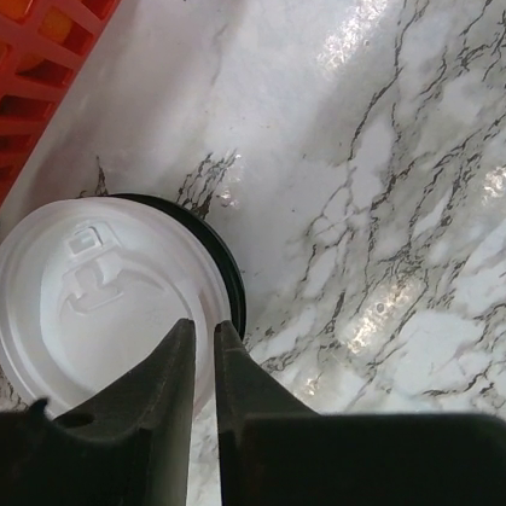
For the white round lid located at (106, 294) to be kept by the crop, which half of the frame should be trimmed off, right or left?
right
Which direction of camera yaw, left or right, would bring the white round lid located at (106, 294) closer to the middle of the image?
left
